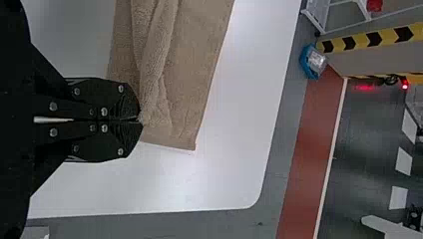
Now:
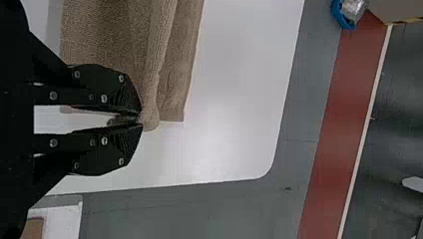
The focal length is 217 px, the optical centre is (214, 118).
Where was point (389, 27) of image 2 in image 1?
[345, 80]
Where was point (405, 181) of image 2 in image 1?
[364, 220]
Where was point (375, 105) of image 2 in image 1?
[336, 145]
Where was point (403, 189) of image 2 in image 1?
[362, 228]
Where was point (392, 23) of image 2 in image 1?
[347, 77]
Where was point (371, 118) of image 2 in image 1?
[333, 157]
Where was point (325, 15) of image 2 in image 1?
[295, 65]
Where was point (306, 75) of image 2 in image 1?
[279, 115]
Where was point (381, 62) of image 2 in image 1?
[340, 108]
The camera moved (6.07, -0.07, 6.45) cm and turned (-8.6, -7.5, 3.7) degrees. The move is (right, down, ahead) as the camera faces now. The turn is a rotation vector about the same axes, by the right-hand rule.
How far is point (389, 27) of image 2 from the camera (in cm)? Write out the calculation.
Match in image 1: (345, 80)
Lens distortion: small
Without the rotation = (345, 80) rotated by (8.6, 7.5, -3.7) degrees = (390, 29)
Disparity in y = 29 - 27 = 2 px, too small to triangulate
Depth by eye ≈ 234.6 cm
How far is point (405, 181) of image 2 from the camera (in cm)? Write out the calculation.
Match in image 1: (364, 220)
Lens distortion: small
Without the rotation = (364, 220) rotated by (8.6, 7.5, -3.7) degrees = (406, 180)
Disparity in x = 406 - 405 = 1 px, too small to triangulate
Depth by eye ≈ 343.9 cm
